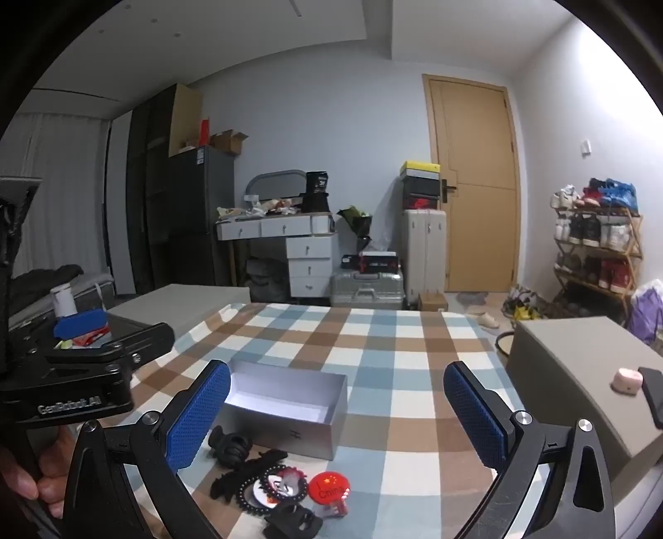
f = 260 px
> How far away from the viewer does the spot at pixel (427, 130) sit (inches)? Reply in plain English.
Looking through the camera, the spot at pixel (427, 130) is about 74in away.
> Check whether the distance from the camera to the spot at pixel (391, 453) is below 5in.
No.
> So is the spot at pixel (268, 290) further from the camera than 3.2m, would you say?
No.
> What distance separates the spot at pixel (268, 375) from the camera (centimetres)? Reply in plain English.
From where the picture was taken, the spot at pixel (268, 375) is about 34cm away.
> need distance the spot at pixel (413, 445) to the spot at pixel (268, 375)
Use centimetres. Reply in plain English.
The real-world distance between the spot at pixel (413, 445) and the spot at pixel (268, 375) is approximately 22cm.
